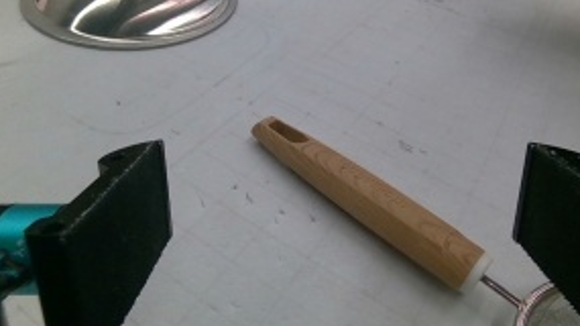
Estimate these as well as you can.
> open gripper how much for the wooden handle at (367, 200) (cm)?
2.0 cm
